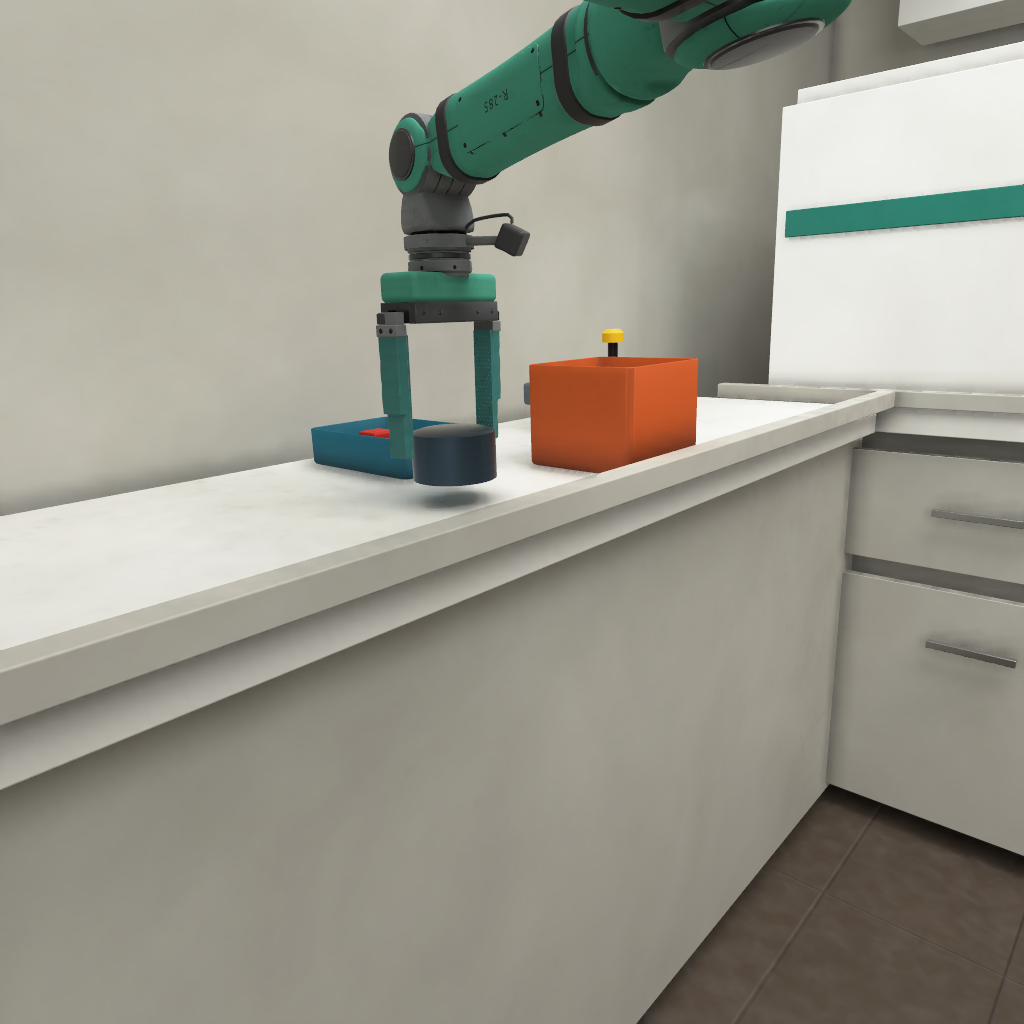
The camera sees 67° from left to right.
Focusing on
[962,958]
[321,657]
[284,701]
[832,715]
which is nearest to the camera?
[321,657]

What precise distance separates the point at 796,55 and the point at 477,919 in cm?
230.9

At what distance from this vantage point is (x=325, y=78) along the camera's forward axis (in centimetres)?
108.5

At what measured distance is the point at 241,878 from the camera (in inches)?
23.92

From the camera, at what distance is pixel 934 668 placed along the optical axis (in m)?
1.517

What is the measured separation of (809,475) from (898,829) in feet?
2.793

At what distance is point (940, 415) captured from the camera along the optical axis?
1393 millimetres

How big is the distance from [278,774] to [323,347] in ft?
2.310

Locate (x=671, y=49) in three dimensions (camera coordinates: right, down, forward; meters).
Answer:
(0.091, -0.265, 0.439)

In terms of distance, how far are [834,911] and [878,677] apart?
1.513 ft

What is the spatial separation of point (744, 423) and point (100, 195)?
986 mm

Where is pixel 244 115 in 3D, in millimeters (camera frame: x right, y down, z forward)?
(-350, -519, 1006)

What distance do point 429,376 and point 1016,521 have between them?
1.052 m

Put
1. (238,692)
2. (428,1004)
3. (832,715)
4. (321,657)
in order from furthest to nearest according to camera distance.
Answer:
(832,715), (428,1004), (321,657), (238,692)

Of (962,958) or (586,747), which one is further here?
(962,958)

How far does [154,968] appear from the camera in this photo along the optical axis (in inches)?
22.16

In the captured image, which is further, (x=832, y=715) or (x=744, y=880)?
(x=832, y=715)

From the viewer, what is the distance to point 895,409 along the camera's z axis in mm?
1442

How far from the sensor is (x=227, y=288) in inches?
40.29

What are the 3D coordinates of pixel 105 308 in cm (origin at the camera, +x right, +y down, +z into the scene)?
(-48.4, -24.3, 91.6)

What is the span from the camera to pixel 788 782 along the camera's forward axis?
60.65 inches

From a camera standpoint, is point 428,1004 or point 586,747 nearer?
point 428,1004

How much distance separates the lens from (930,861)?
1558 mm
